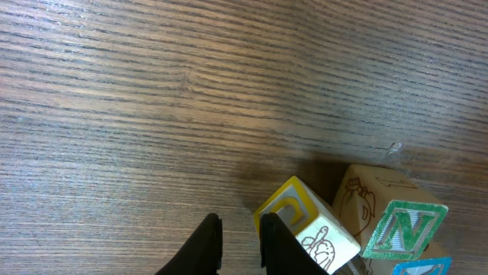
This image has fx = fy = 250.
To get closer to the line drawing at column 366, row 194, which way should the gripper slide sideways in the camera's view, left or right?
Options: right | left
right
If the gripper moves left in the camera's view, relative to the line drawing at column 366, row 194 is it heading toward it or away from it?
Options: toward it | away from it
away from it
